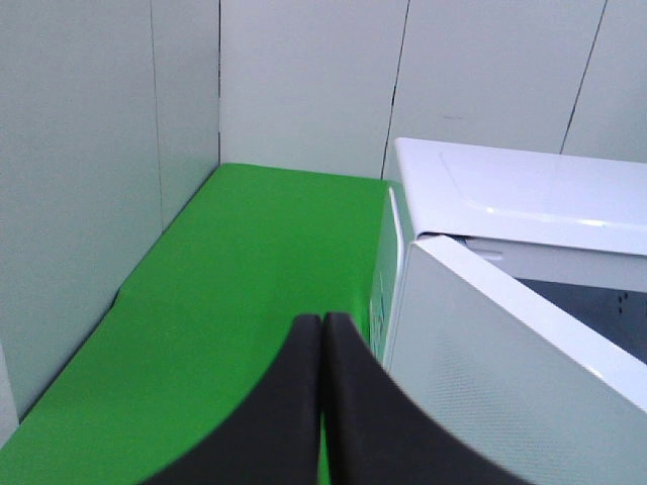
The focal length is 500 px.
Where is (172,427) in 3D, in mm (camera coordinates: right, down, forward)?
(-156, 217, 525)

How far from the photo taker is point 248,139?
3.855ft

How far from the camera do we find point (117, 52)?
662 mm

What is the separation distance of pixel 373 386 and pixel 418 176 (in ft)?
1.370

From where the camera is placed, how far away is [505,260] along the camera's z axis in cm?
39.5

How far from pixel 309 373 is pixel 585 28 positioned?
1108 millimetres

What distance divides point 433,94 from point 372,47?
0.162 m

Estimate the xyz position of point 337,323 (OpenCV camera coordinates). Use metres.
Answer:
(0.003, 0.023, 0.111)

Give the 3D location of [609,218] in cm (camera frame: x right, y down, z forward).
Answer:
(24.5, -0.1, 43.0)

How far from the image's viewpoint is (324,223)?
0.984 metres

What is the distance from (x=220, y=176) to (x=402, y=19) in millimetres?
529

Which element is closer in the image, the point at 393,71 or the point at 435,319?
the point at 435,319

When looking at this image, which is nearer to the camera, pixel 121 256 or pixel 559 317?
pixel 559 317

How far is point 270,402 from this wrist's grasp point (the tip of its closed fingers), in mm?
42

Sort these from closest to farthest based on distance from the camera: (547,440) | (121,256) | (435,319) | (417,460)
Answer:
(417,460)
(547,440)
(435,319)
(121,256)

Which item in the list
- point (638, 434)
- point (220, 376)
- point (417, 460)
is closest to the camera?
point (417, 460)

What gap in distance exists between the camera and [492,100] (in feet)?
3.476

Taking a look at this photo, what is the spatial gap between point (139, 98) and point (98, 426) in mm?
454

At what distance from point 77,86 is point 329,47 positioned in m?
0.604

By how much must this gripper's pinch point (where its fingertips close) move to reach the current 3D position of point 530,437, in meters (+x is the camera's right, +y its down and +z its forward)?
(0.120, 0.093, 0.169)

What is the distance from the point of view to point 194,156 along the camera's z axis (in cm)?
103.3

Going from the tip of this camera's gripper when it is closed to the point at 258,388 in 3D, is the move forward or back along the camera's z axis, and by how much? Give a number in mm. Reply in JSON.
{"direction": "back", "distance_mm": 36}

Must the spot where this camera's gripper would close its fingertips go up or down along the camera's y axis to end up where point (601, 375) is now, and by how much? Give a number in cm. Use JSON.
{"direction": "down", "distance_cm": 4.7}

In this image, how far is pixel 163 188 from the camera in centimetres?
87.4

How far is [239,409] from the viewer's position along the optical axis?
79mm

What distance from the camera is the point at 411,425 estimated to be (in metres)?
0.073

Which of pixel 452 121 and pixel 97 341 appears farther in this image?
pixel 452 121
